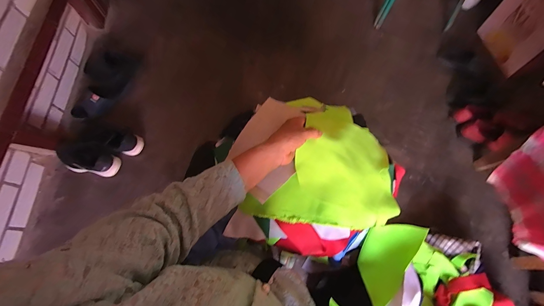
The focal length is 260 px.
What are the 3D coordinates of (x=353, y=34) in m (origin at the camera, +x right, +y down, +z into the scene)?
(0.396, -0.579, 1.264)

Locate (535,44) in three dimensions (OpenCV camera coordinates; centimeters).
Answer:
(102.9, -42.3, 101.6)

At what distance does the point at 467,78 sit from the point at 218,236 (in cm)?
118.0

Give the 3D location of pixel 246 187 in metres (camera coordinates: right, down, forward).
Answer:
(-0.043, 0.058, 0.430)

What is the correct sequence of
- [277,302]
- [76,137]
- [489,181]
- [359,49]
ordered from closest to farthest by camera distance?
[277,302]
[489,181]
[76,137]
[359,49]

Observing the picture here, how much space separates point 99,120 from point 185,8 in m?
0.877

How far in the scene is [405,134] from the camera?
1.049 meters

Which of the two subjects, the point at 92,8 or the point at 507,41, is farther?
the point at 92,8

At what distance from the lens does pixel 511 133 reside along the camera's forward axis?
0.937 m

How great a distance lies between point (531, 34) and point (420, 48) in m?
0.378

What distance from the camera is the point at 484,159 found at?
38.50 inches

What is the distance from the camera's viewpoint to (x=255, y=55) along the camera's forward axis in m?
1.205

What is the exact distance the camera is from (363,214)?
0.476 m

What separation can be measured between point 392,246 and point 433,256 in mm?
459

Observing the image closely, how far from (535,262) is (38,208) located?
1662 millimetres

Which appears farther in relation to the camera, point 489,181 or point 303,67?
point 303,67

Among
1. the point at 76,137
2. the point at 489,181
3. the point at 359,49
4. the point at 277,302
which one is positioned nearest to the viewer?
the point at 277,302

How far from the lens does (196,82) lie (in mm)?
1180

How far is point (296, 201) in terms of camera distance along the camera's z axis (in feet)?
1.565

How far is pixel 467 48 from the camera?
1164mm

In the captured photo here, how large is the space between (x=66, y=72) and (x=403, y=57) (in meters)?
1.500

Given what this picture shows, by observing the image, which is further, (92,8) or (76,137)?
(92,8)

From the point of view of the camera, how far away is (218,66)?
3.978 feet
